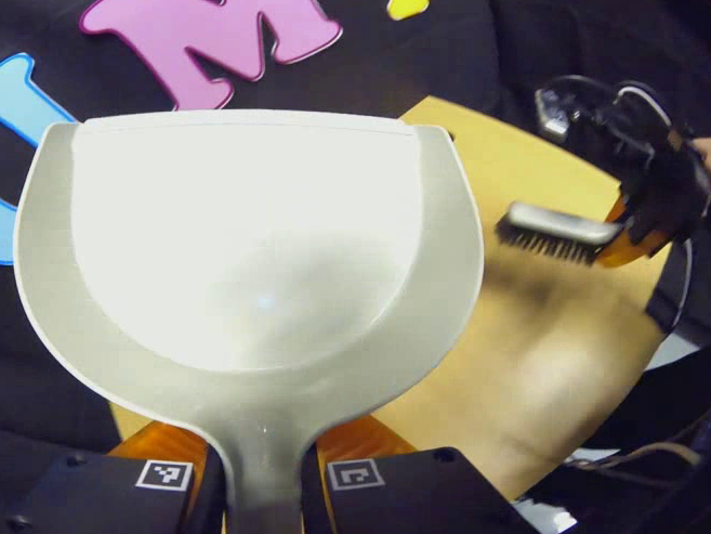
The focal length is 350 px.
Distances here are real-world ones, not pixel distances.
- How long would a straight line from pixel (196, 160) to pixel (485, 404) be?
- 25.3 centimeters
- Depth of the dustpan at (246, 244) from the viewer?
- 13.5 centimeters
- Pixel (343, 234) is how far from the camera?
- 14.8 centimeters
